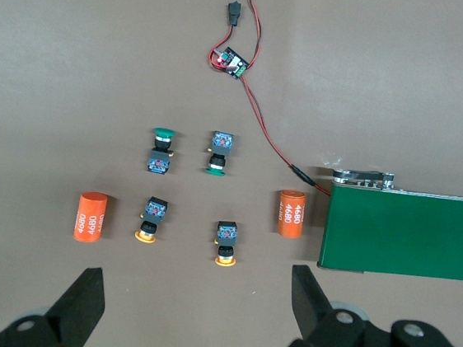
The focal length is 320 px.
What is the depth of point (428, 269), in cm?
56.5
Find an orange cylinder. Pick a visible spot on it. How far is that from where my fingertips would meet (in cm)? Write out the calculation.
Where the fingertips would meet: at (200, 273), depth ~ 16.4 cm
Orange cylinder: at (91, 204), depth ~ 56.4 cm
Ahead = object depth - fingertip depth = 56.4 - 16.4 = 40.0 cm
Right of the fingertips ~ -21.7 cm
Down from the fingertips ~ 3.0 cm
Distance = sqrt(ahead**2 + right**2 + down**2) = sqrt(40.0**2 + (-21.7)**2 + 3.0**2) = 45.6 cm
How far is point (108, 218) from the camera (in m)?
0.613
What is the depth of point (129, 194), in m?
0.607
